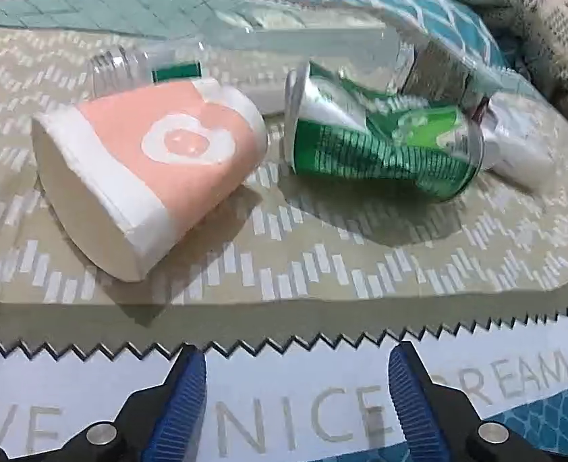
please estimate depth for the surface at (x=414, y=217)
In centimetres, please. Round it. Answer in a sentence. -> The surface at (x=414, y=217) has a depth from the camera of 22 centimetres.
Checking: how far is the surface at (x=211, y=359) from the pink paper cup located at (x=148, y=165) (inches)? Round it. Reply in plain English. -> Straight-line distance, the surface at (x=211, y=359) to the pink paper cup located at (x=148, y=165): 3 inches.
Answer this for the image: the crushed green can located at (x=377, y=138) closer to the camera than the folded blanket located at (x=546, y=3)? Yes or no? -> Yes.
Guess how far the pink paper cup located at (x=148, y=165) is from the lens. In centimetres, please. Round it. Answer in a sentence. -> From the viewpoint of this photo, the pink paper cup located at (x=148, y=165) is 14 centimetres away.
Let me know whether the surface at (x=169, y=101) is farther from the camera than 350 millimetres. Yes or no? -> No.
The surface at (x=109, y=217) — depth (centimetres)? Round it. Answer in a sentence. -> The distance between the lens and the surface at (x=109, y=217) is 12 centimetres.
